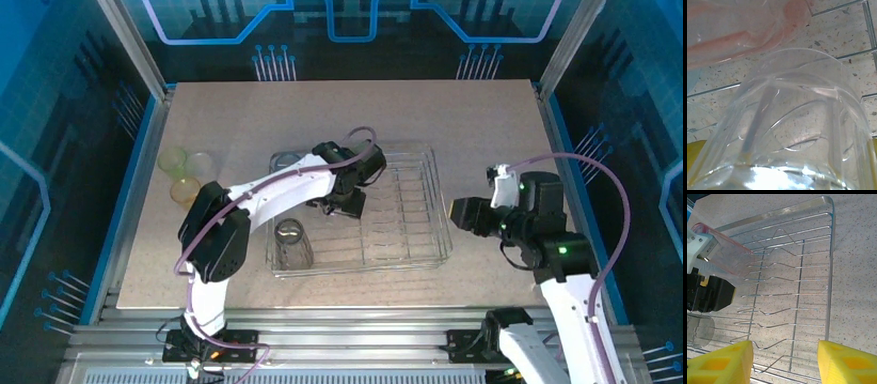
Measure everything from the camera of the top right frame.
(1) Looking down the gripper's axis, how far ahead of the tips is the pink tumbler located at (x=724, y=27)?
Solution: 0.090 m
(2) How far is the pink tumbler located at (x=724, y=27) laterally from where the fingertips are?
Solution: Left: 0.051 m
